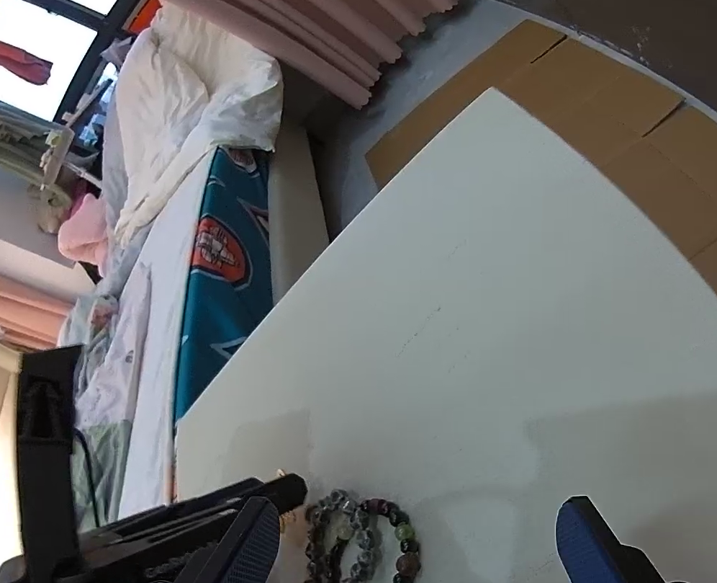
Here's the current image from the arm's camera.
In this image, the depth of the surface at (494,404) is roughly 17.5cm.
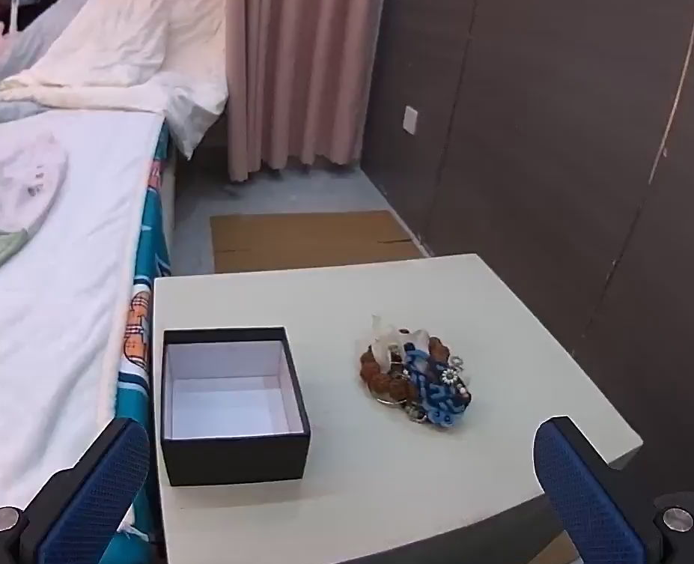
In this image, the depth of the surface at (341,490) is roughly 33.1cm.
